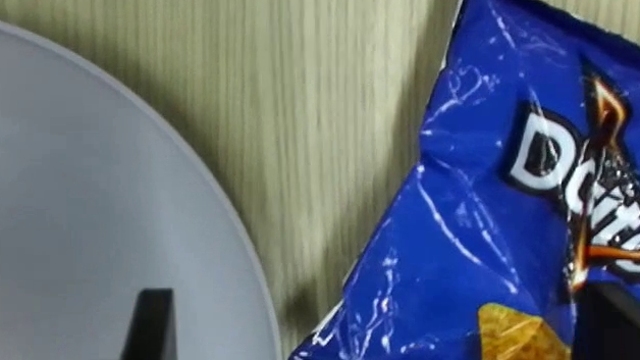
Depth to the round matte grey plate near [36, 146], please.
0.250 meters

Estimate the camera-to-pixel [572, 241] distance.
0.239 meters

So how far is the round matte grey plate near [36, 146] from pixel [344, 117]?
0.107 meters

